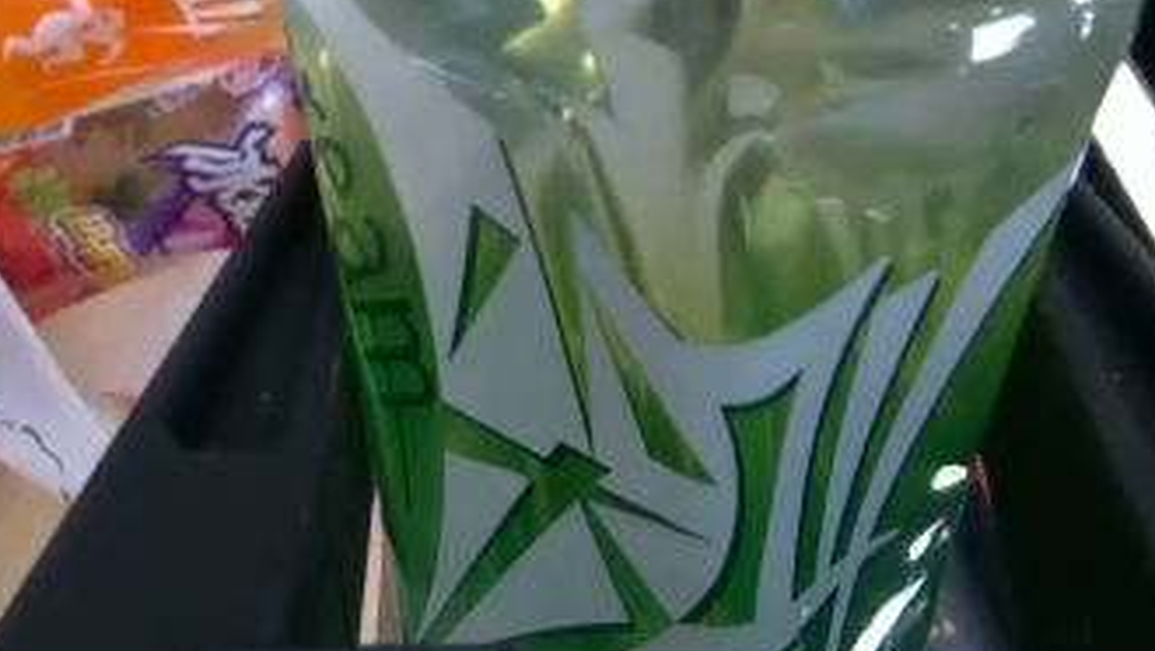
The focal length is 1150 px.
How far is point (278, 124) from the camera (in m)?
0.332
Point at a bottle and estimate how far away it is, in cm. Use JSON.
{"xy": [628, 64], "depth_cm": 7.1}
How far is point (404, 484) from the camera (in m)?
0.091
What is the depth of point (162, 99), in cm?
35.2
